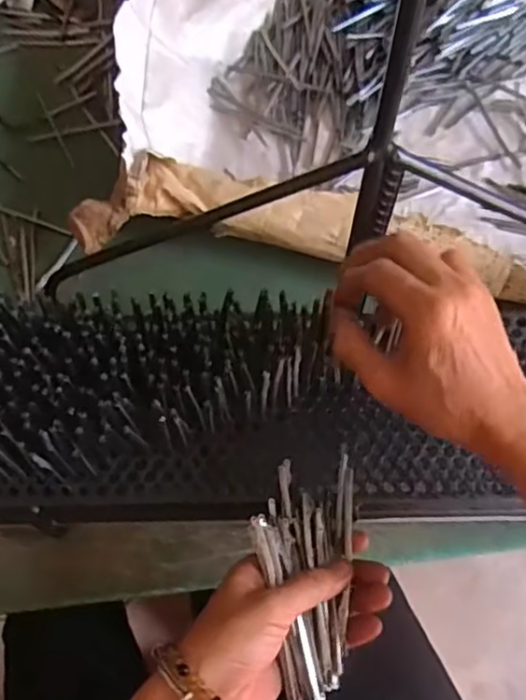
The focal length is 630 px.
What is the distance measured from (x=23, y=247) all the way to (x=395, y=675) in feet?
1.575

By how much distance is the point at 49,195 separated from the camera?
0.604 meters

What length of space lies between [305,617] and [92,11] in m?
0.650

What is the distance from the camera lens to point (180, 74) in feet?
2.102

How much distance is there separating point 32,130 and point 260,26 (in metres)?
0.253

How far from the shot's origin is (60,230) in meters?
0.592

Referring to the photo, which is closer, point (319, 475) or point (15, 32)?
point (319, 475)

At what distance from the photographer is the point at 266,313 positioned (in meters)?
0.420

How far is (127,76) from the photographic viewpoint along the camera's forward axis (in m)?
0.583

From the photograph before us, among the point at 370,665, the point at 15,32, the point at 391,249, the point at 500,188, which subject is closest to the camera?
the point at 391,249

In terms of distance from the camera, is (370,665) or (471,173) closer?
(370,665)

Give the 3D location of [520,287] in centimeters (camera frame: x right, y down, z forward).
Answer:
(20.9, -4.9, 52.0)

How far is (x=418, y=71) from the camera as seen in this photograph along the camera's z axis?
0.654m

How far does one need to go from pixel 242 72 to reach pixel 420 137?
0.188 m

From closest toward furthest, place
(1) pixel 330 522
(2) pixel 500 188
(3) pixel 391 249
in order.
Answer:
(3) pixel 391 249, (1) pixel 330 522, (2) pixel 500 188

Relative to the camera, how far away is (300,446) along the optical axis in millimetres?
423

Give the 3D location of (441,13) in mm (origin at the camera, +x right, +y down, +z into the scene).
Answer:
(176, -328, 666)

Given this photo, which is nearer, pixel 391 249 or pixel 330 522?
pixel 391 249

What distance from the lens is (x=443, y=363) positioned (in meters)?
0.315

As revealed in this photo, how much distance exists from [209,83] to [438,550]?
49.1 cm

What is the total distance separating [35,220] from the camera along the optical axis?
0.594 m

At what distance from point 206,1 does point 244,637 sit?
601mm

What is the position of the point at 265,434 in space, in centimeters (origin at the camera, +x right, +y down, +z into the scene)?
(0.2, 5.8, 42.3)
